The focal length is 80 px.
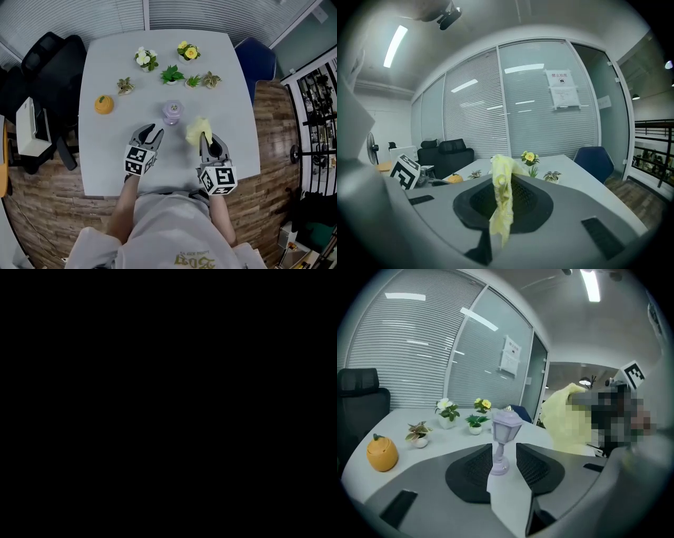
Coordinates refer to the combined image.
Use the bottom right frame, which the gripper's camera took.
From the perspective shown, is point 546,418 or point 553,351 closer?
point 546,418

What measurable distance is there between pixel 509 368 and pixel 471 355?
0.522 metres

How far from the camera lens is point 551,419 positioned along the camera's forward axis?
16.2cm

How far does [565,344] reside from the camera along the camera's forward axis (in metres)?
1.718

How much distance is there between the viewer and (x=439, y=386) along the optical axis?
535mm

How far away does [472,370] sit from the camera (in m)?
0.716

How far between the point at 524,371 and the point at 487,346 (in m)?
0.757

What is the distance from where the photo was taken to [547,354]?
1902 mm

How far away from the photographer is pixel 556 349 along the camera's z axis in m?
1.888

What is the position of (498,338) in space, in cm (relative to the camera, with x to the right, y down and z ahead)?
(-8.5, -80.7, 81.1)

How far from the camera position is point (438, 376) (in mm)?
512

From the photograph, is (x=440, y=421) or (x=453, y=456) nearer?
(x=453, y=456)

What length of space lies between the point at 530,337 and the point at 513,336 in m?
0.551

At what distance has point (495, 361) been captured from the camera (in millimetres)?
870

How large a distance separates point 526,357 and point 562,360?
57.49 inches

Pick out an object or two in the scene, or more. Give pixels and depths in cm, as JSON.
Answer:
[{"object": "lamp", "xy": [504, 440], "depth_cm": 16.6}]

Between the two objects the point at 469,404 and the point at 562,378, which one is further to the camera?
the point at 562,378

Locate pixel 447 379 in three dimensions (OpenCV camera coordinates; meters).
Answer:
(-0.488, -0.206, 0.566)
